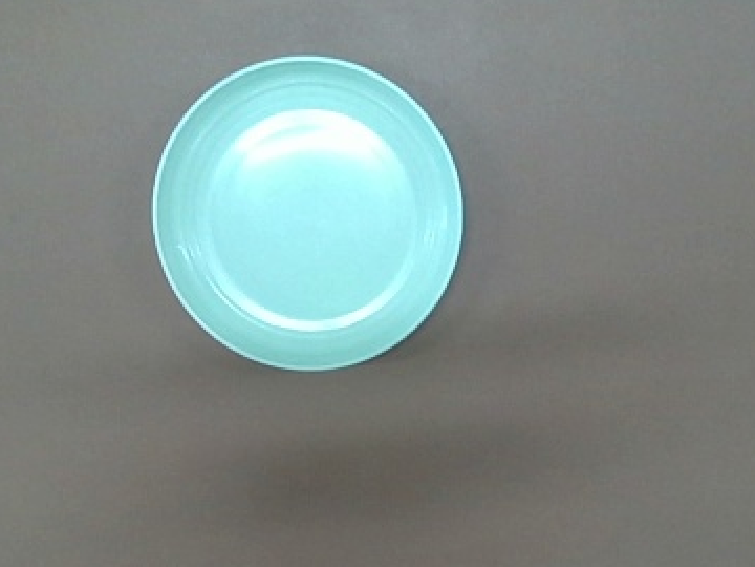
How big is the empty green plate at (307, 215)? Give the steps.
Real span ≈ 19.7 cm
Opposite edges: (308, 57), (308, 370)
Span in pixels = 370 − 57 = 313 px
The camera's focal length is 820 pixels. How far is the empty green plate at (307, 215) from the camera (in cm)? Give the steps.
Distance from the camera = focal length × real span / span in pixels = 820 × 19.7 / 313 = 51.6 cm
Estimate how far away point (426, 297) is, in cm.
53.2
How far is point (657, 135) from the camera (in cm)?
52.4
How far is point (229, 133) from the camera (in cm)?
52.2
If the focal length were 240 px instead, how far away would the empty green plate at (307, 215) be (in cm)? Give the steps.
Distance from the camera = focal length × real span / span in pixels = 240 × 19.7 / 313 = 15.1 cm
